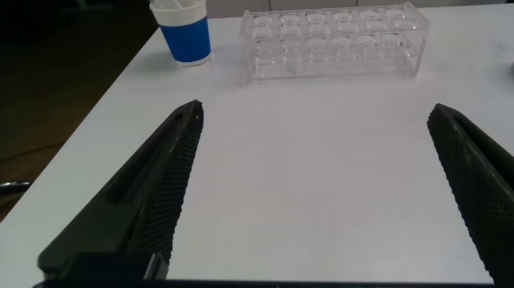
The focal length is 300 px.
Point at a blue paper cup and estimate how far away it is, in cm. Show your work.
Position in the image: (181, 22)
Edges: (165, 38), (206, 20)
Apparent size = √((206 - 165)² + (38 - 20)²) = 45 px
True size ≈ 6.6 cm
Depth = focal length · true size / apparent size = 300 · 6.6 / 45 = 44.0 cm
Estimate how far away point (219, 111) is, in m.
0.370
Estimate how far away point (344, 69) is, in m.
0.415
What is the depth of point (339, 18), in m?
0.401
